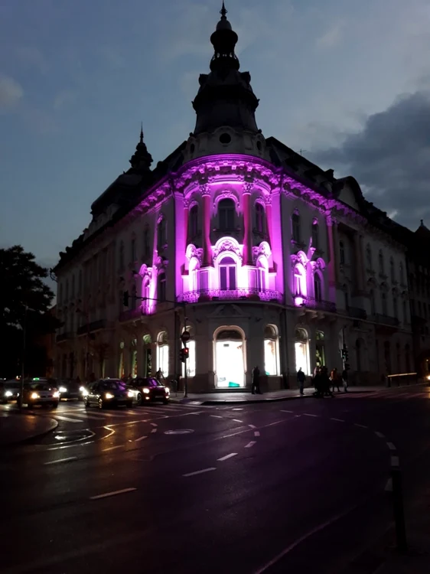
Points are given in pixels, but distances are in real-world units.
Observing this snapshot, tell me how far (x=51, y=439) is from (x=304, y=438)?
7.19 metres

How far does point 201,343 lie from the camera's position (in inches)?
1430

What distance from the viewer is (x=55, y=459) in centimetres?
1077

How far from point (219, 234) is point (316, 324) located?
38.9 feet

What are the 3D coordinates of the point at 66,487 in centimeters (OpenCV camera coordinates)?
(-235, 317, 786)

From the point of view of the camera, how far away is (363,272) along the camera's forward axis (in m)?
50.0

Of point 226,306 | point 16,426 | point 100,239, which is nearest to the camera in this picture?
point 16,426

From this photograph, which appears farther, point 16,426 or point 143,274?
point 143,274

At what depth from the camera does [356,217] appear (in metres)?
50.5

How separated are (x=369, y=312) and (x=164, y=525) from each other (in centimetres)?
4780

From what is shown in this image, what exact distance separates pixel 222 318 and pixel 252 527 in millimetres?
30198

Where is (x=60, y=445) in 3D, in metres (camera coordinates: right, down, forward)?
(-4.07, 4.17, 13.15)

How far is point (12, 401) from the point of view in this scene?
37.8m

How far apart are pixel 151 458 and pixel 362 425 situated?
6.95 meters

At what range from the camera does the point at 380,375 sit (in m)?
49.5

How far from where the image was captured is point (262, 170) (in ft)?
126

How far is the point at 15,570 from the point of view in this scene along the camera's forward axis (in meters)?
4.49

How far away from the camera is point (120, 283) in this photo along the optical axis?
1925 inches

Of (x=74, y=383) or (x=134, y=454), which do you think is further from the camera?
(x=74, y=383)

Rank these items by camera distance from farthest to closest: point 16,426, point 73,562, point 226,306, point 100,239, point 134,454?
point 100,239, point 226,306, point 16,426, point 134,454, point 73,562

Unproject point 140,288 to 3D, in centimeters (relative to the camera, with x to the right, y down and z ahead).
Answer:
(-679, 17, 4534)

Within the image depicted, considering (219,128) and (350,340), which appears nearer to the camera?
(219,128)

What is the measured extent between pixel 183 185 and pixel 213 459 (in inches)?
1271
